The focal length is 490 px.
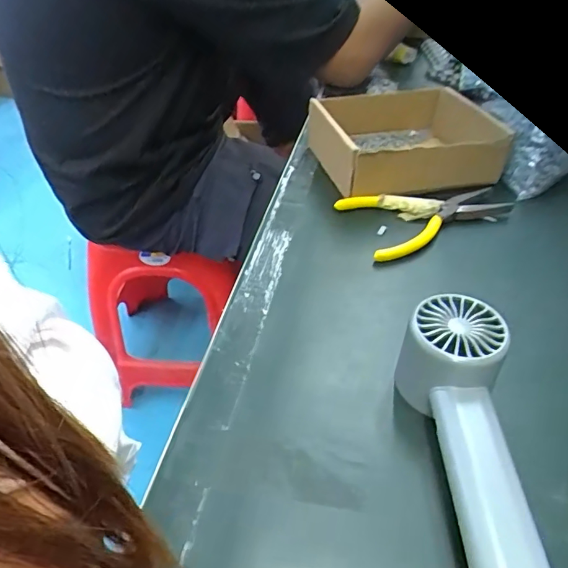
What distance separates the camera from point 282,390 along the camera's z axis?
310mm

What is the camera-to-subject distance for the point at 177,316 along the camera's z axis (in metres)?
1.480

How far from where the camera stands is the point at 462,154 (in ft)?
1.536

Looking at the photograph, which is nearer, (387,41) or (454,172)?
(454,172)

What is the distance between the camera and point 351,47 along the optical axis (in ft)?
2.387

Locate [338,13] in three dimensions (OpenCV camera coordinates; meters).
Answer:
(0.067, -0.335, 0.611)

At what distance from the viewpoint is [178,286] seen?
1.464 meters

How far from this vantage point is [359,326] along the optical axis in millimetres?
356

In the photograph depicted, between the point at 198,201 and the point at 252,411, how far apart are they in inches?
23.77

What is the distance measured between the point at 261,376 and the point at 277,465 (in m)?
0.066

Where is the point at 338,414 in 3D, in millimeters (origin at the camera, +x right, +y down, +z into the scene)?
(32, 78, 296)

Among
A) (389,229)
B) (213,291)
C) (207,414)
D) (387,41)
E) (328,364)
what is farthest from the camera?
(213,291)

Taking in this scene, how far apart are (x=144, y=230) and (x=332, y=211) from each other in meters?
0.472

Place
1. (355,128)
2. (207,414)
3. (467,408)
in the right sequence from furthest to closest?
(355,128)
(207,414)
(467,408)

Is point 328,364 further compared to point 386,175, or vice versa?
point 386,175

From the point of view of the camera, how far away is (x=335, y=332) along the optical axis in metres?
0.352

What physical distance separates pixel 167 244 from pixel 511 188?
22.25 inches

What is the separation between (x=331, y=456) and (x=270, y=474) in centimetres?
3.6

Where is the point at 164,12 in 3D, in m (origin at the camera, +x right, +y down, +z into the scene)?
(-0.172, -0.391, 0.712)

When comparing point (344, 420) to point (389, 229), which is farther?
point (389, 229)

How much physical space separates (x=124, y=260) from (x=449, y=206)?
70.7 cm

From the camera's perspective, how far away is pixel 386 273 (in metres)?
0.401

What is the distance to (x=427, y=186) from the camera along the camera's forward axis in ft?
1.612
